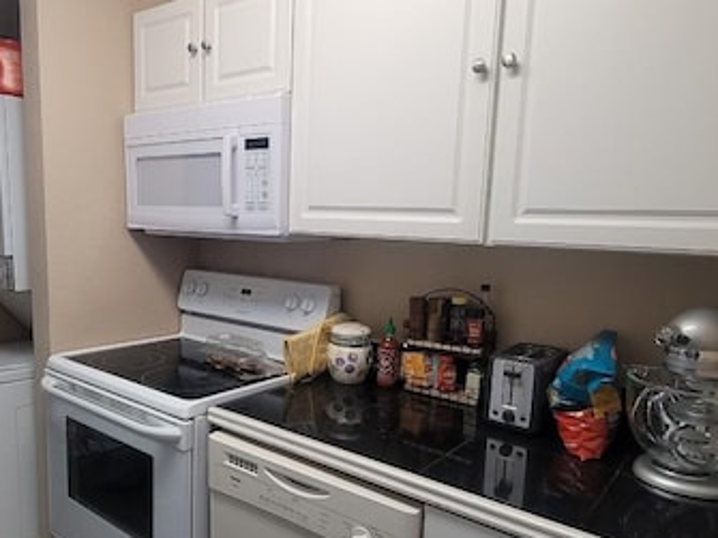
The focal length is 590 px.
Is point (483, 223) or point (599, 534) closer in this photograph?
point (599, 534)

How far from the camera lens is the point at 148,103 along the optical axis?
2.00m

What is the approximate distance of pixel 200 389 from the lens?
1603 mm

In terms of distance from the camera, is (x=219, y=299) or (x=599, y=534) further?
(x=219, y=299)

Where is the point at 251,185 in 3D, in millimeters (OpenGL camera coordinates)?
(-321, 242, -1710)

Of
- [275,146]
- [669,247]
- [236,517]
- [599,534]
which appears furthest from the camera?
[275,146]

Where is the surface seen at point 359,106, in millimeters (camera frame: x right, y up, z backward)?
(-8, 413, -1531)

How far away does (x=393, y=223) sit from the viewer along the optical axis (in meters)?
1.51

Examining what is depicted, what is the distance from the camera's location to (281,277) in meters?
2.16

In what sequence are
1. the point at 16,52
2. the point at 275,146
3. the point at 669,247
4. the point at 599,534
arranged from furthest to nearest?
the point at 16,52
the point at 275,146
the point at 669,247
the point at 599,534

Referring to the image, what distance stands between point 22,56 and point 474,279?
1.63 meters

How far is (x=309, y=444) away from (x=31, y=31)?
61.1 inches

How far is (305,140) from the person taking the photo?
164 cm

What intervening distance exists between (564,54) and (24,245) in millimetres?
1821

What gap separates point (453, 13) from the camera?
4.52 ft

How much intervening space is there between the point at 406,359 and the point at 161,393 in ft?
2.30

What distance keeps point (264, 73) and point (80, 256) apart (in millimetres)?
889

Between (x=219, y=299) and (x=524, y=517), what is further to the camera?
(x=219, y=299)

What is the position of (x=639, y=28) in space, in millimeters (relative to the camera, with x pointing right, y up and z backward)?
(520, 447, -1179)

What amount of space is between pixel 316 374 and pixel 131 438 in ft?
1.92

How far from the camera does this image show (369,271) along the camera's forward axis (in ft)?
6.42

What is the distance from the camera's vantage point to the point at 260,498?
1.34m

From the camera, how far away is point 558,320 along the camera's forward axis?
64.2 inches
